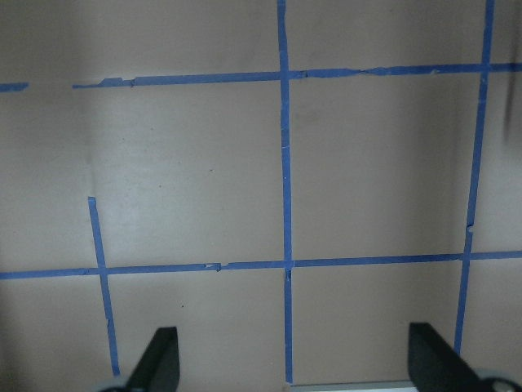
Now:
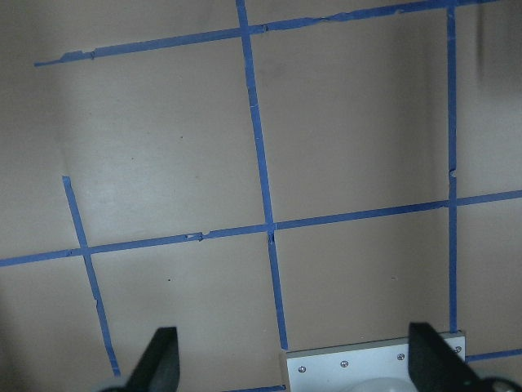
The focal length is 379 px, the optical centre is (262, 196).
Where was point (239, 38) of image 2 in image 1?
[278, 82]
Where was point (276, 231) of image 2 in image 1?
[293, 268]
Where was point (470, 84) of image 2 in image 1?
[495, 146]
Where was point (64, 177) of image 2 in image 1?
[89, 198]
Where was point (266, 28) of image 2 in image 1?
[305, 75]
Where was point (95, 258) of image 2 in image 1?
[112, 279]
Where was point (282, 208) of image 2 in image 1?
[302, 247]
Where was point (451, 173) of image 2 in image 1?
[468, 228]
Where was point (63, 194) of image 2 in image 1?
[86, 214]
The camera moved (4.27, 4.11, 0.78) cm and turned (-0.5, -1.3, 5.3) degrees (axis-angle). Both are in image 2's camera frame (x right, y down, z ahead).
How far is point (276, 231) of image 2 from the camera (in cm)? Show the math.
Match in image 1: (293, 268)
Lens distortion: small
Without the rotation = (293, 268) rotated by (0.5, 1.3, -5.3) degrees = (308, 261)
Shift in x = 308 − 276 = 32 px
Pixels from centre = 308 − 262 = 46 px
Depth = (focal length × move right − pixels from centre × move ahead) ÷ shift = (379 × 4.27 − 46 × 0.78) ÷ 32 = (1618.33 − 35.88) ÷ 32 = 1582.45 ÷ 32 = 49.5 cm
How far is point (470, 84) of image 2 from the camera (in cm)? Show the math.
Match in image 1: (495, 146)
Lens distortion: small
Without the rotation = (495, 146) rotated by (0.5, 1.3, -5.3) degrees = (501, 120)
Shift in y = 120 − 84 = 36 px
Pixels from centre = 120 − 196 = -76 px
Depth = (focal length × move down − pixels from centre × move ahead) ÷ shift = (379 × 4.11 − (-76) × 0.78) ÷ 36 = (1557.69 − (-59.28)) ÷ 36 = 1616.97 ÷ 36 = 44.9 cm
